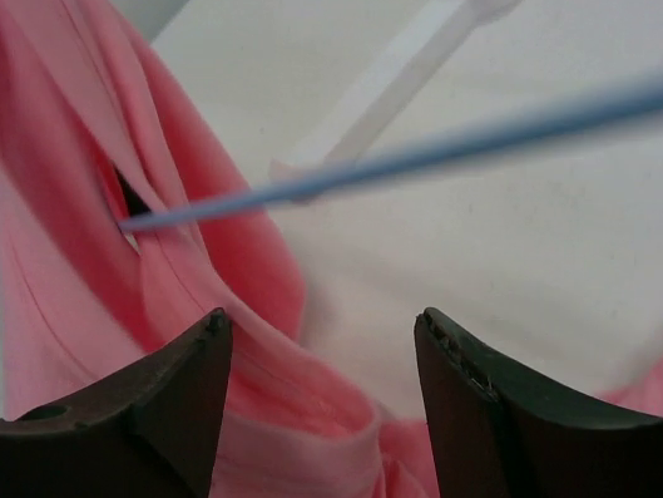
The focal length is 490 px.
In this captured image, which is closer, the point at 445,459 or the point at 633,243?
the point at 445,459

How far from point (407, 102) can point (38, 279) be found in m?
0.232

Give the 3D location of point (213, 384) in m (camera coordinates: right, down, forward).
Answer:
(-0.029, 0.033, 0.121)

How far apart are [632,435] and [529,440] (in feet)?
0.080

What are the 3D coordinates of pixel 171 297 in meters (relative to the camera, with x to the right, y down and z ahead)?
(-0.048, 0.015, 0.149)

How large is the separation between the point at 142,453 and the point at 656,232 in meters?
0.203

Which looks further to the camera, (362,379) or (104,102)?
(362,379)

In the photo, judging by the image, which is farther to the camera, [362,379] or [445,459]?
[362,379]

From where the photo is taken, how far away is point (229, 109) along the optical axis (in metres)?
0.397

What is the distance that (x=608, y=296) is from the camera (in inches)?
7.62

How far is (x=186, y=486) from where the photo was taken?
99 mm

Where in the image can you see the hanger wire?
[424, 158]

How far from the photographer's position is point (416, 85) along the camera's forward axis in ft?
0.985

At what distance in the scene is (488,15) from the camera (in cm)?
30.1

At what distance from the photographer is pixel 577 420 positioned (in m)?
0.065

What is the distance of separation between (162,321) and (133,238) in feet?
0.087

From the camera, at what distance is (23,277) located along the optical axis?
13.4 cm

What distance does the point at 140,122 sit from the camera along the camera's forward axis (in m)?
0.141
